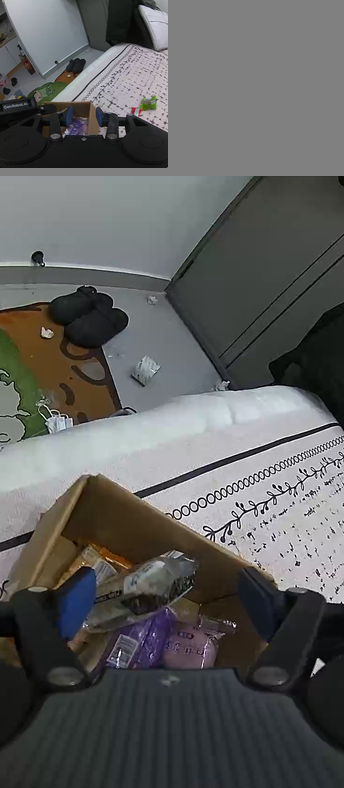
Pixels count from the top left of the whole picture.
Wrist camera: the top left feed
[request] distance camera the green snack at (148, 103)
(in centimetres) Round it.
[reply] 23 centimetres
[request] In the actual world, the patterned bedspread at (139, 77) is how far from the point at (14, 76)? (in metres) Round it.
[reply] 2.18 metres
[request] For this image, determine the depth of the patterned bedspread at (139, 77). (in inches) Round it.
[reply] 13 inches
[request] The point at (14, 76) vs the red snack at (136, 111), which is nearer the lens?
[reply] the red snack at (136, 111)
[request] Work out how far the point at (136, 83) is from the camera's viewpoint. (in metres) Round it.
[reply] 0.31 metres
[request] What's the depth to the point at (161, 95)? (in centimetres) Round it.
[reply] 25 centimetres
